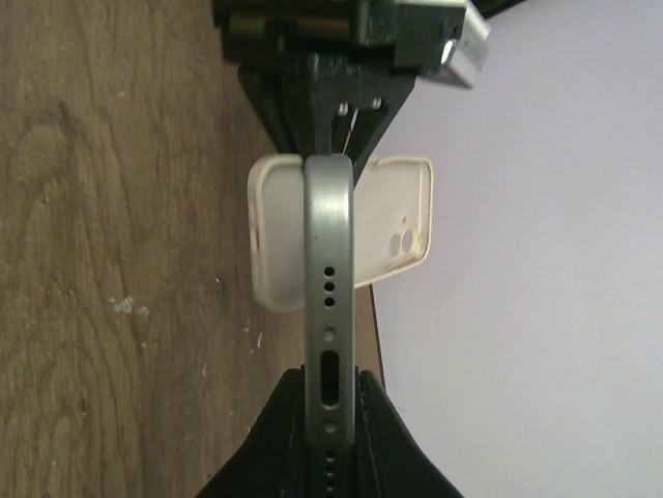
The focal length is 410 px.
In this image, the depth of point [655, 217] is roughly 44.6 cm.
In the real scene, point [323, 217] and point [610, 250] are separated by 51.6 cm, point to point.
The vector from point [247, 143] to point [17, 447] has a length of 32.7 cm.
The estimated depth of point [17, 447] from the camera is 22.7 cm.
